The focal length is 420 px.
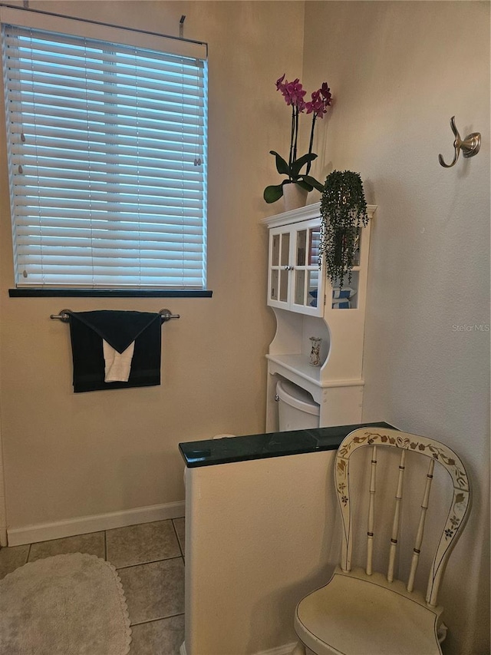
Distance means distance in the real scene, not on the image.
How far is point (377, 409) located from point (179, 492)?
49.4 inches

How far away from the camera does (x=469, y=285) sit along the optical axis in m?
1.21

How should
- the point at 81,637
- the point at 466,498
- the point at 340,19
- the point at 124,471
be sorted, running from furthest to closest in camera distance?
the point at 124,471 > the point at 340,19 > the point at 81,637 > the point at 466,498

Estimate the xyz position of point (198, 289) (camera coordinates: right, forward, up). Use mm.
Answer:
(-252, 2221, 205)

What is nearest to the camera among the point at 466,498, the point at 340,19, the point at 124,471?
the point at 466,498

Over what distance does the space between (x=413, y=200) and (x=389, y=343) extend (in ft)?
1.70

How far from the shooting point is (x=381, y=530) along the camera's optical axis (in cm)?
150

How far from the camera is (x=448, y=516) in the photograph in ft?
3.93

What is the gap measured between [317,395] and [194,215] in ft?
3.70

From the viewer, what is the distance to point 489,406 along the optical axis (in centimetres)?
114

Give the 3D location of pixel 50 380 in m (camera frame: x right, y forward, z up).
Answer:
(-0.95, 2.02, -0.26)

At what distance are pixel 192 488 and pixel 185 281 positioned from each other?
1196 mm

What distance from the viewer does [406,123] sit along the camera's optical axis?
1.45 m

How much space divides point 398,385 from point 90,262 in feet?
4.94

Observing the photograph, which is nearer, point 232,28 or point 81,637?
point 81,637

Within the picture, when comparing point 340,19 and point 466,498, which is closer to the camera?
point 466,498

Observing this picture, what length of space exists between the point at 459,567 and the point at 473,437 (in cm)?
40

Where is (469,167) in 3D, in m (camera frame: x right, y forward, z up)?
(0.65, 1.20, 0.46)

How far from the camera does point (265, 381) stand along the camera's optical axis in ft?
7.83

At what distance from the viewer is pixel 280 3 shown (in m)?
2.14

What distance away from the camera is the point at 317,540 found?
1.44 m

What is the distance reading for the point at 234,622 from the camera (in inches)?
54.1
